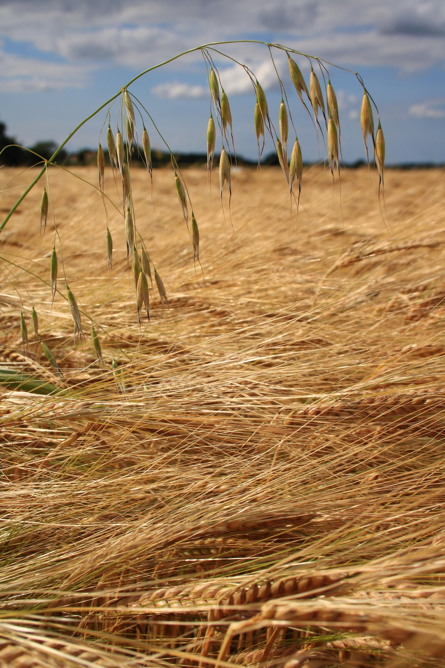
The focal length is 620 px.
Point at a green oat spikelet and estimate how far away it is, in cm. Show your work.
Pixel: (367, 121)
Edge pixels: (363, 88), (368, 164)
Span in the image = sqrt((368 - 363)**2 + (164 - 88)**2) = 76 px
Physical span ~ 2.9 cm
Depth = focal length * physical span / span in the image = 620 * 2.9 / 76 = 23.7 cm
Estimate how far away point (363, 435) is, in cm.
25.0
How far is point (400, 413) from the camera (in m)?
0.26
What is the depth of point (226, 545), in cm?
21.5
